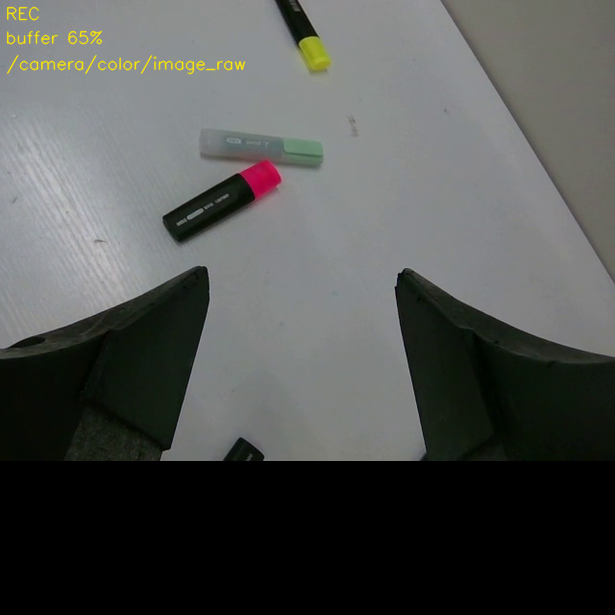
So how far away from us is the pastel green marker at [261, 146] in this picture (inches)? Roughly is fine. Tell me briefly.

13 inches, roughly.

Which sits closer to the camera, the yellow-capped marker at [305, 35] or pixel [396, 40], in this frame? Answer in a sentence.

Pretty sure it's the yellow-capped marker at [305, 35].

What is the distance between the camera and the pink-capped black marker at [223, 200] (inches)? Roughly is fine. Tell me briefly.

About 12 inches.

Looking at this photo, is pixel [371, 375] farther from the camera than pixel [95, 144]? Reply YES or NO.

YES

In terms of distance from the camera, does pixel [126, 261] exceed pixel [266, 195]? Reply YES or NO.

NO

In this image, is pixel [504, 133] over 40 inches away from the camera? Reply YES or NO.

NO

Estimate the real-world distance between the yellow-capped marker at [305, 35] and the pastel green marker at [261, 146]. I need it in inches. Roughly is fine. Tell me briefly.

About 6 inches.

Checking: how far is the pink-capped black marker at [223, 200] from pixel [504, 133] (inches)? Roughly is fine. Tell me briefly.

Somewhere around 18 inches.

